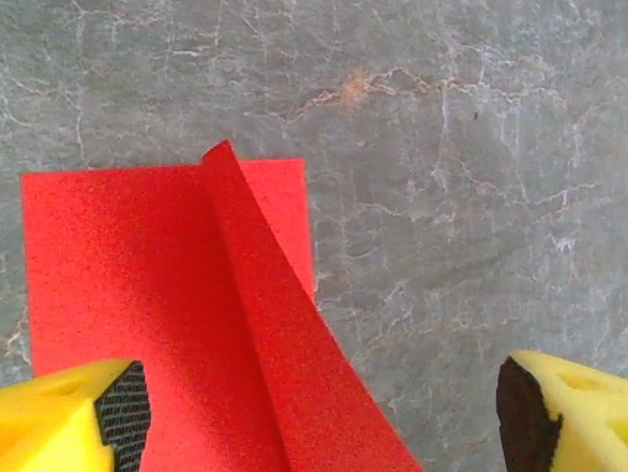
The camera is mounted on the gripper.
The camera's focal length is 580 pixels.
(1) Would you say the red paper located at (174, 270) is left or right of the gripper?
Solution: left
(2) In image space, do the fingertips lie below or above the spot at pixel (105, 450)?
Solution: above
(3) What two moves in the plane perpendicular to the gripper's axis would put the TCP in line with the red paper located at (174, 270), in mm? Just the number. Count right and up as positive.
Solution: (-42, -28)
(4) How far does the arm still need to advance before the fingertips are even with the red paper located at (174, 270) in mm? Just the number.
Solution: 70
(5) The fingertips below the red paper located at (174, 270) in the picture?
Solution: yes
